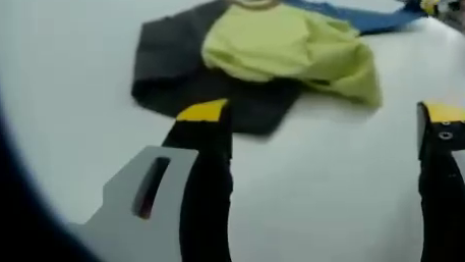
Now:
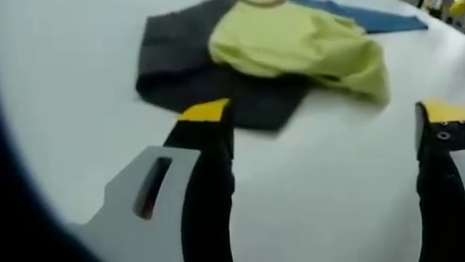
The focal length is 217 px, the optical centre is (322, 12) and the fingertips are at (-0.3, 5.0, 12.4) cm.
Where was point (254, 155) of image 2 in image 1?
[250, 158]
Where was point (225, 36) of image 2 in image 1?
[218, 41]
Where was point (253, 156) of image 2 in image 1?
[249, 159]
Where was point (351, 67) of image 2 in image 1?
[342, 71]
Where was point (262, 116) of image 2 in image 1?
[255, 120]
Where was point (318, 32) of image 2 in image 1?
[311, 35]
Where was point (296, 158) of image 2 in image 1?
[289, 162]
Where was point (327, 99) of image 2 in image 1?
[318, 103]
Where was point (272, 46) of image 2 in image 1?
[264, 50]
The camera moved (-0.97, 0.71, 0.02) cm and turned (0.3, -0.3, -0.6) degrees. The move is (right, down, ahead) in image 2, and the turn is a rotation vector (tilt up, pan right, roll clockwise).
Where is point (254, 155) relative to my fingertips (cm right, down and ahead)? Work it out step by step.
In image 1: (250, 158)
Lens distortion: too large to triangulate
Estimated depth ≈ 15.1 cm
Right of the camera ≈ -5.8 cm
Down from the camera ≈ 12.3 cm
From the fingertips = (right, down, depth) − fingertips = (-5.8, 12.3, 15.1) − (-0.3, 5.0, 12.4) = (-5.5, 7.3, 2.7) cm
Between the fingers? no
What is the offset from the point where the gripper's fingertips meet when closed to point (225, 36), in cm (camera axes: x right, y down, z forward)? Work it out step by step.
In image 1: (218, 41)
Lens distortion: too large to triangulate
Estimated depth ≈ 28.4 cm
Right of the camera ≈ -13.8 cm
Down from the camera ≈ 3.3 cm
From the fingertips = (right, down, depth) − fingertips = (-13.8, 3.3, 28.4) − (-0.3, 5.0, 12.4) = (-13.5, -1.7, 16.0) cm
Between the fingers? no
